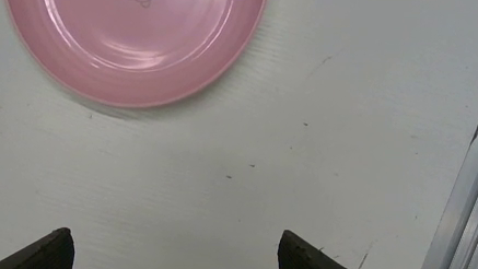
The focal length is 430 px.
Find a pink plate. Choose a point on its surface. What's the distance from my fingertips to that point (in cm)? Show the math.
Where the fingertips would meet: at (174, 239), depth: about 14.9 cm
Pink plate: at (132, 11), depth: about 34.5 cm
Ahead = object depth - fingertip depth = 34.5 - 14.9 = 19.6 cm
Right of the fingertips: about -4.2 cm
Down from the fingertips: about -16.2 cm
Distance = sqrt(ahead^2 + right^2 + down^2) = sqrt(19.6^2 + (-4.2)^2 + (-16.2)^2) = 25.8 cm
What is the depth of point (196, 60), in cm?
35.1
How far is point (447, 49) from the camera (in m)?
0.35
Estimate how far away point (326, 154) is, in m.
0.37
